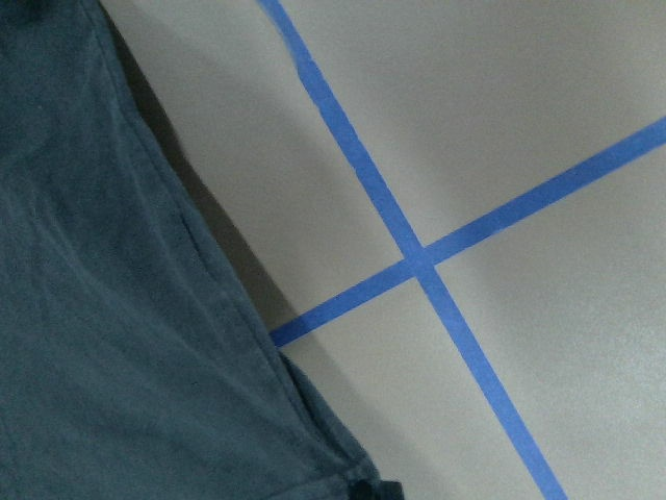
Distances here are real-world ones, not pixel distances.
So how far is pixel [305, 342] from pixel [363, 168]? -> approximately 92 millimeters
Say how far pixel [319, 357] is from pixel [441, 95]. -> approximately 138 millimeters
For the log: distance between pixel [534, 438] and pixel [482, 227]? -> approximately 108 millimeters
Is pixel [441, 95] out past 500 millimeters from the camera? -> no
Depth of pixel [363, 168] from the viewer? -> approximately 220 millimeters
